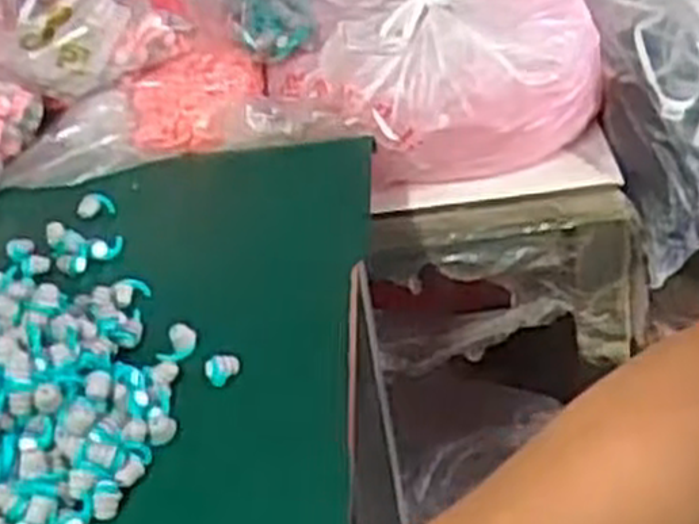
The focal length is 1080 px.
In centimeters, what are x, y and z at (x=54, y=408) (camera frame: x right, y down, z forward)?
(-12.3, 6.1, 47.2)

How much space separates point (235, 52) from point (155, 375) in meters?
0.340

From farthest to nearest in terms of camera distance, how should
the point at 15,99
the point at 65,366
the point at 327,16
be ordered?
the point at 327,16, the point at 15,99, the point at 65,366

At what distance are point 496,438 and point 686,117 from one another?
0.366m

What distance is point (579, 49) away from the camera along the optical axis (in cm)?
75.8

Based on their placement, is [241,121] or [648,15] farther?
[648,15]

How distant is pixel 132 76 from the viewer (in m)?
0.741

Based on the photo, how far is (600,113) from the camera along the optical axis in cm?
81.9

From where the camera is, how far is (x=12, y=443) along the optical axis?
46.4 centimetres

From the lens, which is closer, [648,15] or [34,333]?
[34,333]

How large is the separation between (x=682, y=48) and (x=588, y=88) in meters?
0.120

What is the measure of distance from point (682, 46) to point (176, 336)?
502 millimetres

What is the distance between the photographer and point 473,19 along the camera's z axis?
74.0 centimetres

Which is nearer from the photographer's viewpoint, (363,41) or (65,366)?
(65,366)

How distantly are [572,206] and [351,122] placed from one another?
174 millimetres

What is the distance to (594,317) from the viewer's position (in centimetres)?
82.8

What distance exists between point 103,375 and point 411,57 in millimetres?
346

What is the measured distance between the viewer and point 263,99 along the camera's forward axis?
0.764 meters

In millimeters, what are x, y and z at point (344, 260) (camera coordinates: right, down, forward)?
(-3, -1, 791)

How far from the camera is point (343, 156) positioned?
735 millimetres

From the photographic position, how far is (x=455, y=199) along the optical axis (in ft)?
2.579

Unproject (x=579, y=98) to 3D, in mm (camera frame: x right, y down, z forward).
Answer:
(164, -117, 758)

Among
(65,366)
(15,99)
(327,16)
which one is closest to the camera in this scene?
(65,366)
